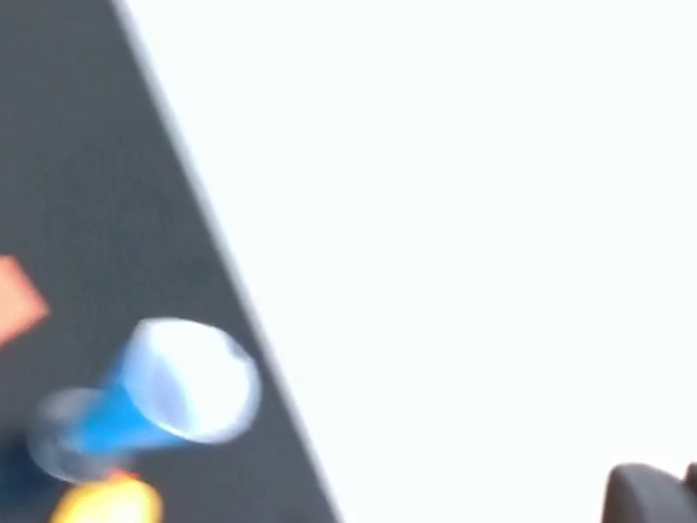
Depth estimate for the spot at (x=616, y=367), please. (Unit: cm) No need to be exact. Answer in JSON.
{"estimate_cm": 65}

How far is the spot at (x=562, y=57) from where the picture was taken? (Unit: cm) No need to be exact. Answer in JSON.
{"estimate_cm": 63}

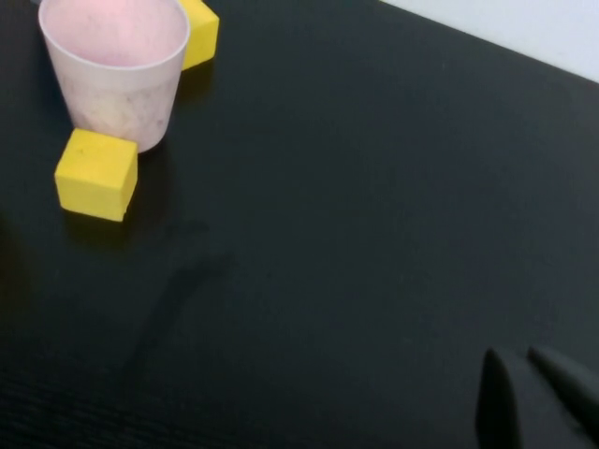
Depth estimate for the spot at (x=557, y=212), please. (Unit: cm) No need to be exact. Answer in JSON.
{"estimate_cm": 48}

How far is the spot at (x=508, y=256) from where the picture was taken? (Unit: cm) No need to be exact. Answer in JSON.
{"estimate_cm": 43}

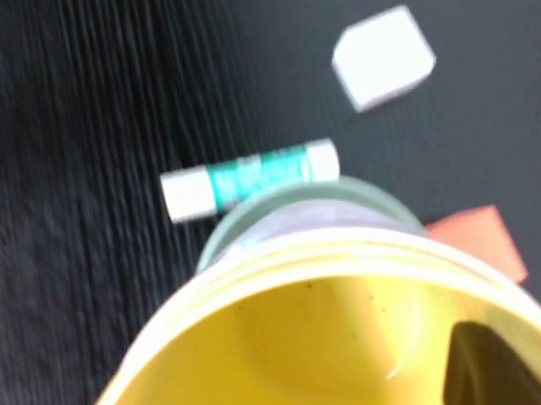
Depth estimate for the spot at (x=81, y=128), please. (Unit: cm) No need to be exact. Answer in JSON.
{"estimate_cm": 27}

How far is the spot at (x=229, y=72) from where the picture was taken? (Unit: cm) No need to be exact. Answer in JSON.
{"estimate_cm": 28}

